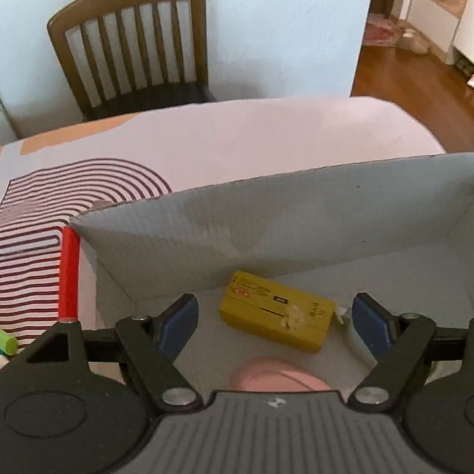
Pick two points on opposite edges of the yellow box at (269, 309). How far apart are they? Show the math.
Actual size ≈ 7.1 cm
Endpoints: (224, 294), (327, 329)
Apparent size = √((327 − 224)² + (329 − 294)²) = 109 px
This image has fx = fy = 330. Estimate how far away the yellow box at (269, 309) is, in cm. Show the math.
Depth = focal length × actual size / apparent size = 330 × 7.1 / 109 = 21.5 cm
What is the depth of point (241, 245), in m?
0.20
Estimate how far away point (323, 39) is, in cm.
98.8
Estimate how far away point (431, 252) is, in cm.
26.8
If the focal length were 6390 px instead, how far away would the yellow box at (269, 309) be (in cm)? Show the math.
Depth = focal length × actual size / apparent size = 6390 × 7.1 / 109 = 416.2 cm
